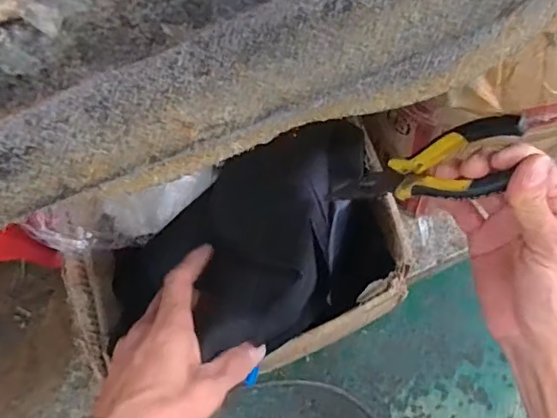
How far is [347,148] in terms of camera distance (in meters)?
0.49

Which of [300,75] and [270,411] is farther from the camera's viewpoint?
[270,411]

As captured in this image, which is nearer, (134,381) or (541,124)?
(134,381)

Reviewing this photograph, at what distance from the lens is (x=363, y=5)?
10.5 cm

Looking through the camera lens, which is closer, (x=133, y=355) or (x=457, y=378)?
(x=133, y=355)

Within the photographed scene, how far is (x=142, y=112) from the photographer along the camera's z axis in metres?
0.11

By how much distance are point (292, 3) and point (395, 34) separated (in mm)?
27

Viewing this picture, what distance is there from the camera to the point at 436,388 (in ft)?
2.28

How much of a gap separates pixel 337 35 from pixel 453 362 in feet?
2.21

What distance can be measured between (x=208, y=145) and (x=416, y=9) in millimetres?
57

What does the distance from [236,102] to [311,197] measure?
1.067ft

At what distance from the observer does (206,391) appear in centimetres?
36.1

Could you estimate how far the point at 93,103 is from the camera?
0.10 m

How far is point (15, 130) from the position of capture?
0.10 m

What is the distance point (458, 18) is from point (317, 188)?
1.089 feet

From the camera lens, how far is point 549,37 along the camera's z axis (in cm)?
38.8

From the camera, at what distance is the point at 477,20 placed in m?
0.12

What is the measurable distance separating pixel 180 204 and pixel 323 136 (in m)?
0.16

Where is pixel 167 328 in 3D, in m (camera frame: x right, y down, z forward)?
(-0.076, 0.082, 0.375)

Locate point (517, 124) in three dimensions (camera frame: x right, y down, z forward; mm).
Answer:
(157, -55, 343)

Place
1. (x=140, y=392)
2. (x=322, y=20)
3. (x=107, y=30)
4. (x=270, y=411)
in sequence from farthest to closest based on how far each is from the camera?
(x=270, y=411) → (x=140, y=392) → (x=322, y=20) → (x=107, y=30)

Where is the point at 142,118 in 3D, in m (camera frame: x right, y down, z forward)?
(-0.027, -0.018, 0.108)

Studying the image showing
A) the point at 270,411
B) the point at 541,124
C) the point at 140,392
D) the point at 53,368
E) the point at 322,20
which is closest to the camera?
the point at 322,20
